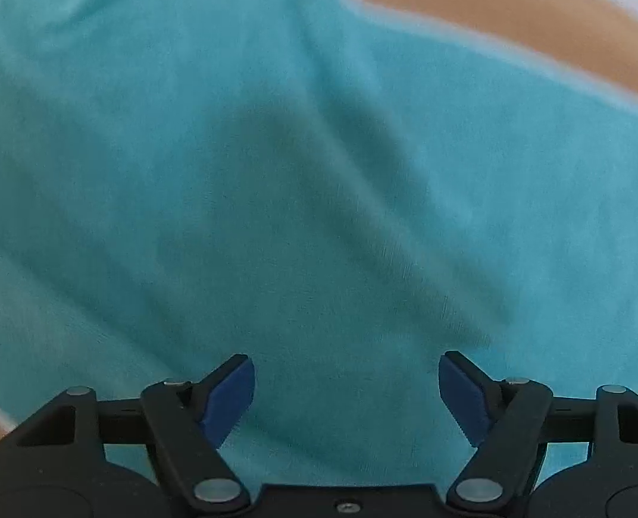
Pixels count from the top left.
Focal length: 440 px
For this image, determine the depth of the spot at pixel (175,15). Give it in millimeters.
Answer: I'd say 251 millimeters.
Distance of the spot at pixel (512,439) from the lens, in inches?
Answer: Roughly 3 inches.
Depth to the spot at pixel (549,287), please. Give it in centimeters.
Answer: The spot at pixel (549,287) sits about 20 centimeters away.
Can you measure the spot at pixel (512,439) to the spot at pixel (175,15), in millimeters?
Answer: Just about 295 millimeters.
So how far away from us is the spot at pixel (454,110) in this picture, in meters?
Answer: Looks like 0.23 meters.
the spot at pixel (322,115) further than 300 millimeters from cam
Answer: no
